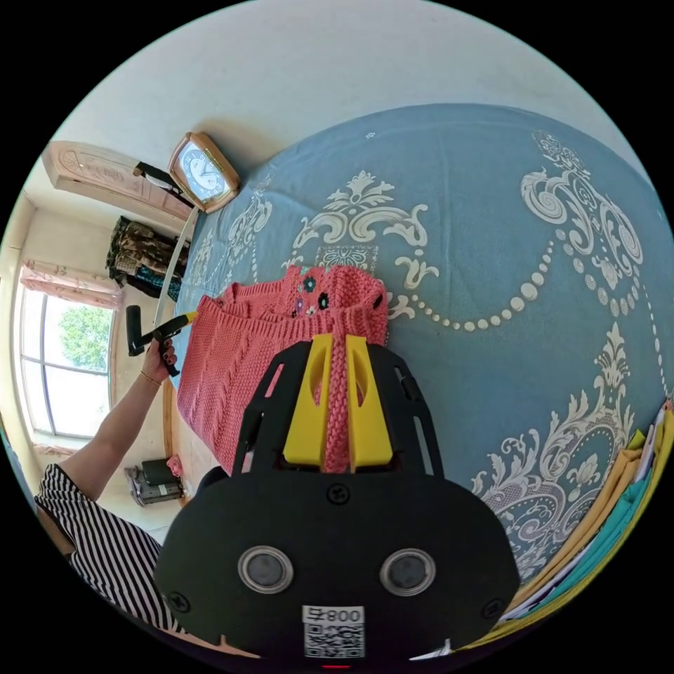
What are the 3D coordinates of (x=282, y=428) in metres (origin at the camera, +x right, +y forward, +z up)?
(-0.021, 0.067, -0.032)

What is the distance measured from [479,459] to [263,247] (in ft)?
1.732

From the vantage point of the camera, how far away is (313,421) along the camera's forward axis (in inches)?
2.77

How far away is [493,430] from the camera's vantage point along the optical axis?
148 millimetres

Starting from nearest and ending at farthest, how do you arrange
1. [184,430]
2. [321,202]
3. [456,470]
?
[456,470], [321,202], [184,430]

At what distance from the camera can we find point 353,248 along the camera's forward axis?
0.269 m

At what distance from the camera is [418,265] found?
215mm

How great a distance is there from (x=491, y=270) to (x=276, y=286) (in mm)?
333

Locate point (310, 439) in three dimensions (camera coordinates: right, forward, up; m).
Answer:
(-0.010, 0.064, -0.034)

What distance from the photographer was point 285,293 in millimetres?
315

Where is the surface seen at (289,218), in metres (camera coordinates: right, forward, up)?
(-0.106, 0.362, 0.263)

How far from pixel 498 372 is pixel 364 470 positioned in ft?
0.584

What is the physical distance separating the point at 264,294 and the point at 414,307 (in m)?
0.277

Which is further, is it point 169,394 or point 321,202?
point 169,394

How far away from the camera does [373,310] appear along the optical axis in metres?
0.204

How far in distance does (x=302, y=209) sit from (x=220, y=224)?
20.64 inches

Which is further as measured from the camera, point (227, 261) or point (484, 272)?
point (227, 261)

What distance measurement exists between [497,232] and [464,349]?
0.483 ft

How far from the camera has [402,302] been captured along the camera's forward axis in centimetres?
22.2

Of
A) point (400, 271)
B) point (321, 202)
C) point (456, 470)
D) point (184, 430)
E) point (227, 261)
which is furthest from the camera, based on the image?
point (184, 430)

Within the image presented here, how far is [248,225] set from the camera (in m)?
0.467

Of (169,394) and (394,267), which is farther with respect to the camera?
(169,394)

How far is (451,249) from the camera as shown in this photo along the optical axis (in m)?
0.194
